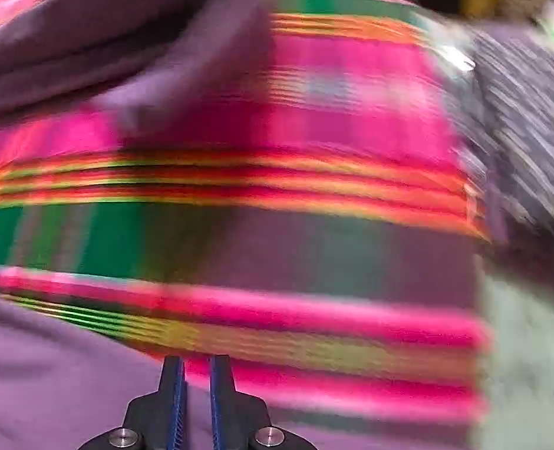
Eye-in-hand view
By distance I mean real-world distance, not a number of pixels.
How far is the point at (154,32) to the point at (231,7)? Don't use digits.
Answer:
Seven centimetres.
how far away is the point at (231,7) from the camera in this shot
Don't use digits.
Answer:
Fourteen centimetres.
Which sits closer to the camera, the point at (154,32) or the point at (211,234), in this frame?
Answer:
The point at (211,234).
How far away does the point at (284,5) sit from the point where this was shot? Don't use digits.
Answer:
Twenty-three centimetres.
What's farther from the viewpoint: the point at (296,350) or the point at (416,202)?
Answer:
The point at (416,202).
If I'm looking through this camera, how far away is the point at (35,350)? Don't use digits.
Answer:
Thirteen centimetres.
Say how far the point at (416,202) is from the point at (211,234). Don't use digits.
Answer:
Nine centimetres.
